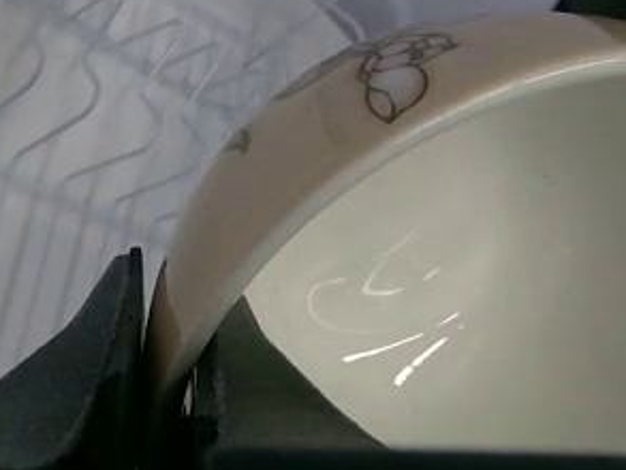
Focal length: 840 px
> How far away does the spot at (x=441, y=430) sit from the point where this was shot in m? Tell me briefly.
Estimated at 0.179 m.
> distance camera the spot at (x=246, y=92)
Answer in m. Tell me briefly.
Roughly 0.576 m from the viewpoint.
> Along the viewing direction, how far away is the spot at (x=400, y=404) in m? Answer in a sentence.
The depth is 0.177 m.
